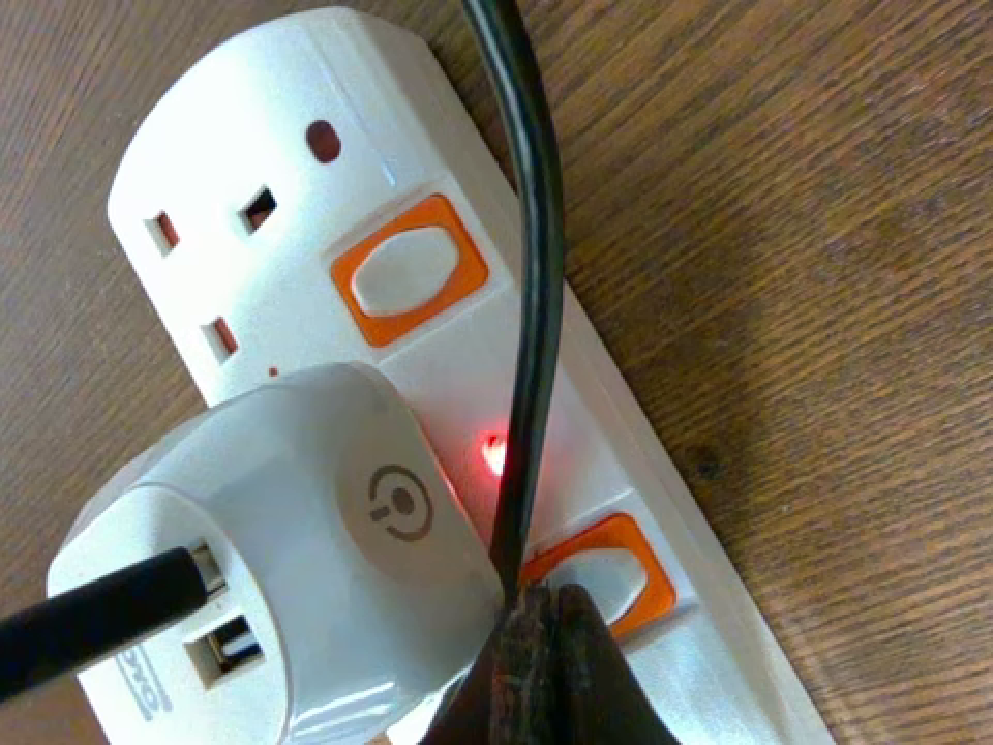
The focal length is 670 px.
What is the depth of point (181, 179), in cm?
11.8
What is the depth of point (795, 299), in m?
0.103
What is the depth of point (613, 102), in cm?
10.9
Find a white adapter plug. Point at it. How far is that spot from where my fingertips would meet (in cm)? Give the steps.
Where the fingertips would meet: pixel (555, 617), depth ~ 9.5 cm
White adapter plug: pixel (294, 483), depth ~ 8.0 cm
Forward = object depth - fingertip depth = 8.0 - 9.5 = -1.5 cm
Right of the fingertips ~ -3.1 cm
Down from the fingertips ~ -2.1 cm
Straight-line distance = sqrt(forward**2 + right**2 + down**2) = sqrt((-1.5)**2 + (-3.1)**2 + (-2.1)**2) = 4.0 cm
